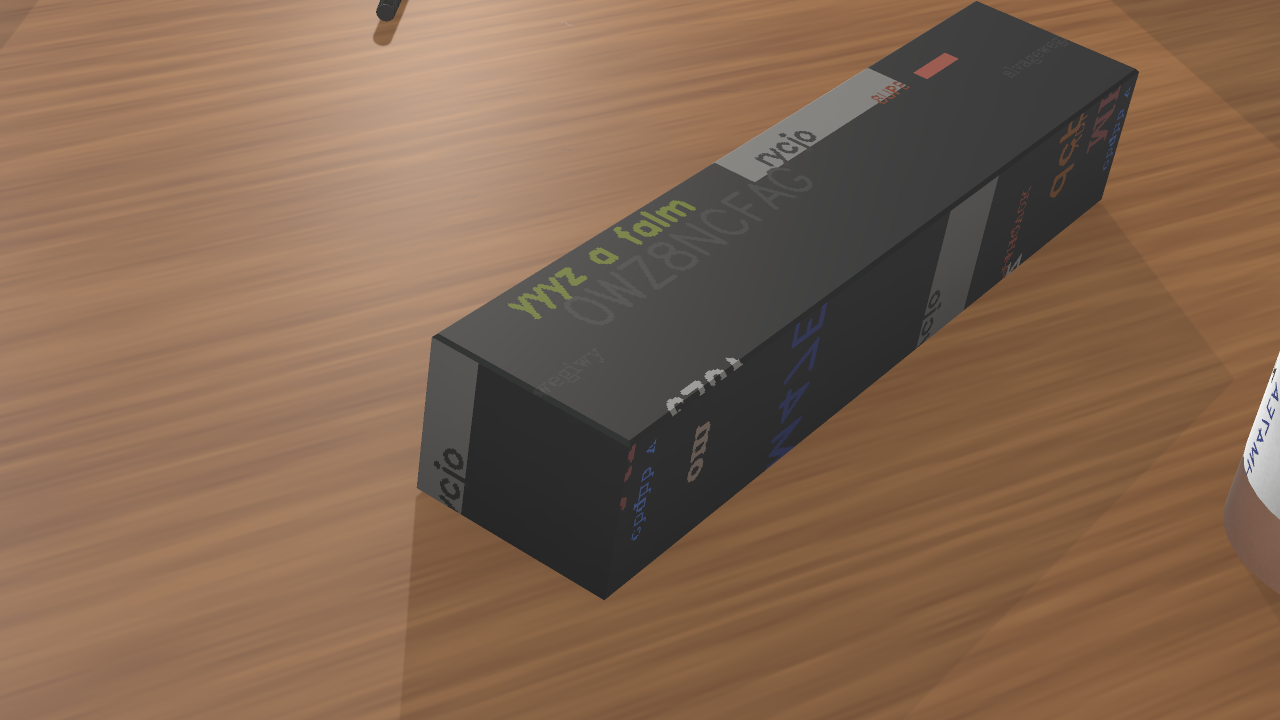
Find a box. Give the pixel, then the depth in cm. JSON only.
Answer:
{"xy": [762, 294], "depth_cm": 44.6}

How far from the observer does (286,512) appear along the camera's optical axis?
0.43 meters

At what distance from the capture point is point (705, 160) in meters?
0.56

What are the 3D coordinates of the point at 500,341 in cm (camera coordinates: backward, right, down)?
(-42.2, -2.5, -0.3)

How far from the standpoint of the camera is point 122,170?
1.707ft

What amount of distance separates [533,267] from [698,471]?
95 millimetres

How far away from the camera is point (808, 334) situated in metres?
0.45

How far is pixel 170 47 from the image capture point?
0.57 meters

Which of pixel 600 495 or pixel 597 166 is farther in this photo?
pixel 597 166

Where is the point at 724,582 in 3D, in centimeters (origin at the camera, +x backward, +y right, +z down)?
(-43.3, 1.6, 4.2)

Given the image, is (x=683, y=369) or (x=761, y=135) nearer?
(x=683, y=369)

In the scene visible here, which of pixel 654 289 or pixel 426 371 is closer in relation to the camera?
pixel 654 289

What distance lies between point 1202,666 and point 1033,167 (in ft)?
0.43

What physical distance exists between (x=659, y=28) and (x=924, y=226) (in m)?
0.16

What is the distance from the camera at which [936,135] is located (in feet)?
1.66

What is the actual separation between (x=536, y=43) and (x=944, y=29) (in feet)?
0.36

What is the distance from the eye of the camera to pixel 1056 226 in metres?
0.55

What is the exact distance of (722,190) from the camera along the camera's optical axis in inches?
18.73
